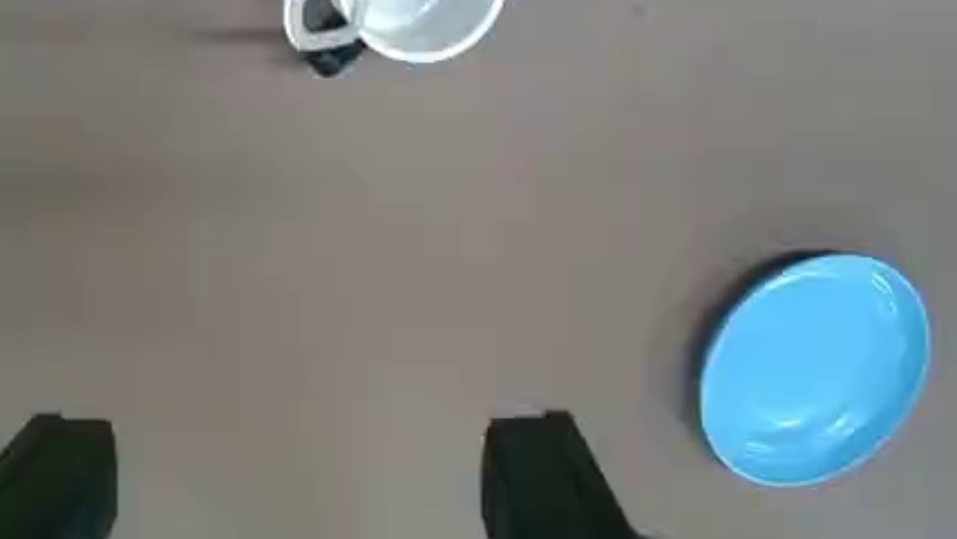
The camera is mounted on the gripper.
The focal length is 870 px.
Side to side, the width of the blue plate @ <817, 363> is about 19.8 centimetres.
The 3D distance between the blue plate @ <817, 363> and the mug @ <425, 16> comes to 43.3 centimetres.
From the lens, the blue plate @ <817, 363> is about 68.2 centimetres away.
